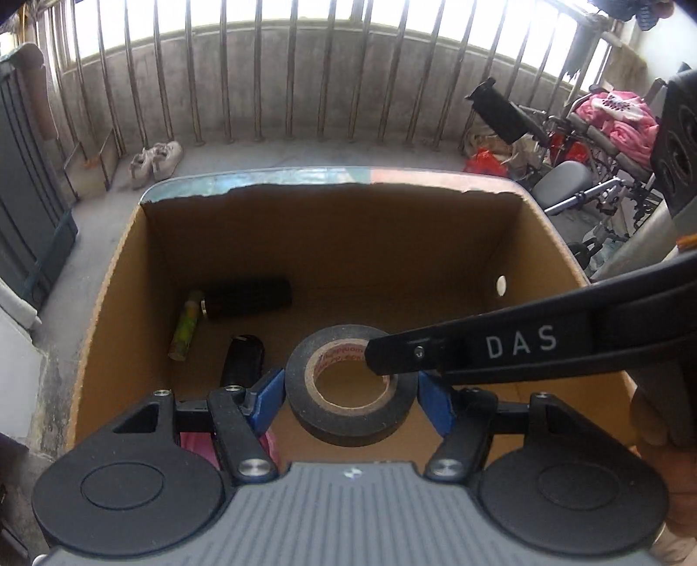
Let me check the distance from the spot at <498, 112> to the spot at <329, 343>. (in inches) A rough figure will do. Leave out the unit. 40
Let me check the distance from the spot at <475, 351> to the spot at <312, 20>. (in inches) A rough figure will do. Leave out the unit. 58
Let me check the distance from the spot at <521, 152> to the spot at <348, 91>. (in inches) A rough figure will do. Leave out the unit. 33
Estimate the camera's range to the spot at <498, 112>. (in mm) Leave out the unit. 828
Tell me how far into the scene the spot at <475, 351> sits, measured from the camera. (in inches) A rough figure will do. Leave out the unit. 3
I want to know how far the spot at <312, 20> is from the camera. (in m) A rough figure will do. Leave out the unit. 0.97
